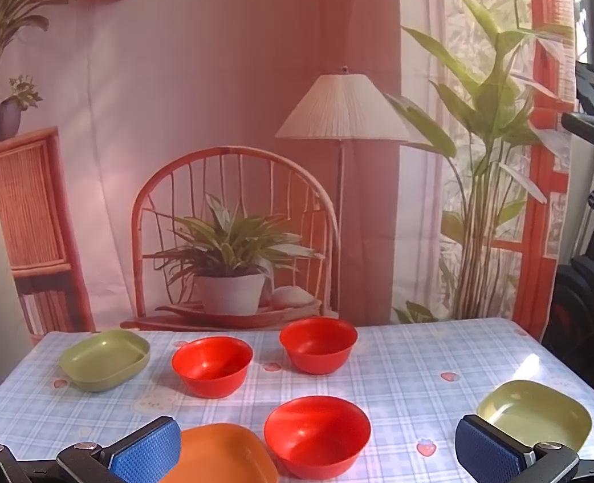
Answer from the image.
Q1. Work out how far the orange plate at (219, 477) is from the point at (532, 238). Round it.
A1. 77 cm

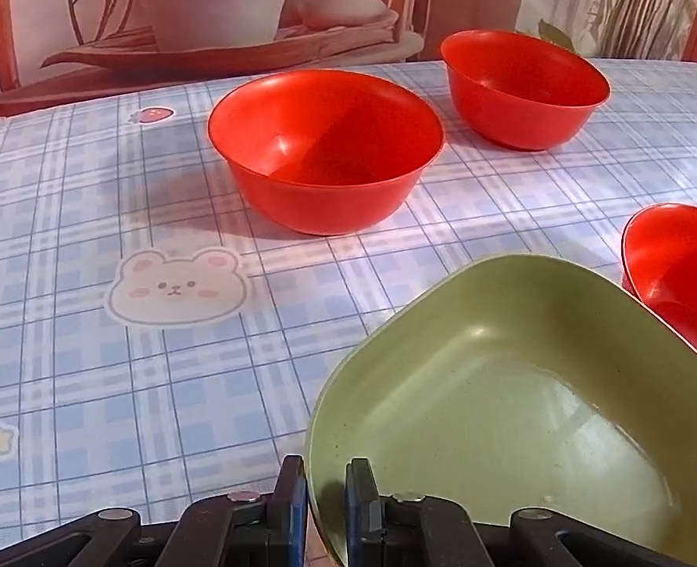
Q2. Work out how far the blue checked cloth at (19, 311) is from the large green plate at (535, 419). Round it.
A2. 24 cm

